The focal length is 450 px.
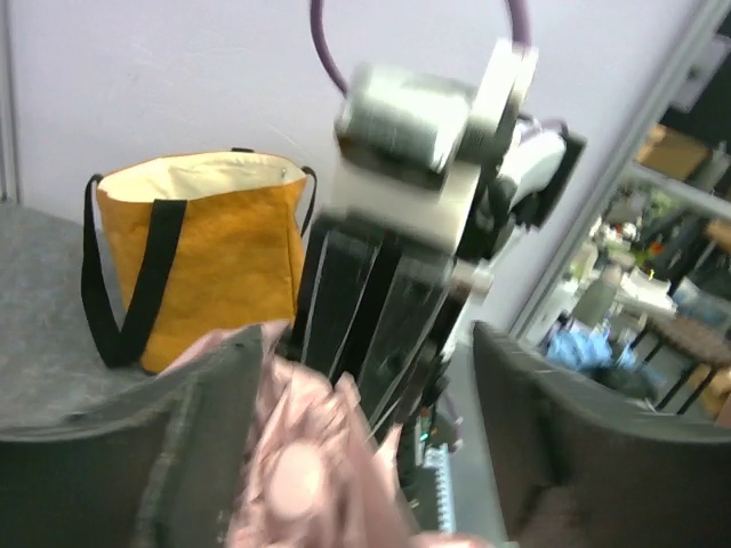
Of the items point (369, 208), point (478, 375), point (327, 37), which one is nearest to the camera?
point (478, 375)

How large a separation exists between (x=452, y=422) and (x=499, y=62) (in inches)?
24.00

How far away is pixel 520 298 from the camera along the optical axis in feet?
2.896

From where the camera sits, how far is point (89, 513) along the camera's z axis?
60mm

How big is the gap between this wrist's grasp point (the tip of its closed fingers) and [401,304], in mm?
29

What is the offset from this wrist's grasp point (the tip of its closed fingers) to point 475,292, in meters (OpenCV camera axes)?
(0.046, -0.012, 0.041)

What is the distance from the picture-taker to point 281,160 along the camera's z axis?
26.74 inches

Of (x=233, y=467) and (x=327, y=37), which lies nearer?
(x=233, y=467)

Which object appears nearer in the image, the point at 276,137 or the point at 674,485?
the point at 674,485

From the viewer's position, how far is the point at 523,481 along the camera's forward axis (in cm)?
10.0

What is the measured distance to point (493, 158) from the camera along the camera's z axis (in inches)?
6.22

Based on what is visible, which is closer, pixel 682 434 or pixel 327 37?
pixel 682 434

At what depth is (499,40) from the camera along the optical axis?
0.679m

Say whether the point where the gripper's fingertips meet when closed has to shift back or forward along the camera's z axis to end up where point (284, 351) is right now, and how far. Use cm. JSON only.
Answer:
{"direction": "forward", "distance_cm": 5.6}

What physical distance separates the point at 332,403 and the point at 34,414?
50.2 centimetres

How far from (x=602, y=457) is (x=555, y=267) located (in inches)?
32.59

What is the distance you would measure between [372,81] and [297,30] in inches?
25.20

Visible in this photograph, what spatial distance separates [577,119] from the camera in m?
0.723

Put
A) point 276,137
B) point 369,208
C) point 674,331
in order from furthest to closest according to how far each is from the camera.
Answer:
point 674,331 → point 276,137 → point 369,208

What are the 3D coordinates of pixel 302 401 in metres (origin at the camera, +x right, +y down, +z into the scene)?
(-0.024, 0.043, 0.152)

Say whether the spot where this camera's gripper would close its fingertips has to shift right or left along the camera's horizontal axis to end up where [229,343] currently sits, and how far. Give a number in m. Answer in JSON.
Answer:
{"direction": "left", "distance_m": 0.037}

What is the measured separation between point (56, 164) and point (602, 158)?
0.974 meters

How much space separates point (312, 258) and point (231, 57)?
2.167ft

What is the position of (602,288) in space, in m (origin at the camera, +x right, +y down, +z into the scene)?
(0.520, 0.029, 1.005)

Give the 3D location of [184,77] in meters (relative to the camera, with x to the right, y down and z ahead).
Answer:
(-0.311, -0.328, 0.733)

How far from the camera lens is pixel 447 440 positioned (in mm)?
650

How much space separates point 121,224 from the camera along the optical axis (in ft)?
1.574
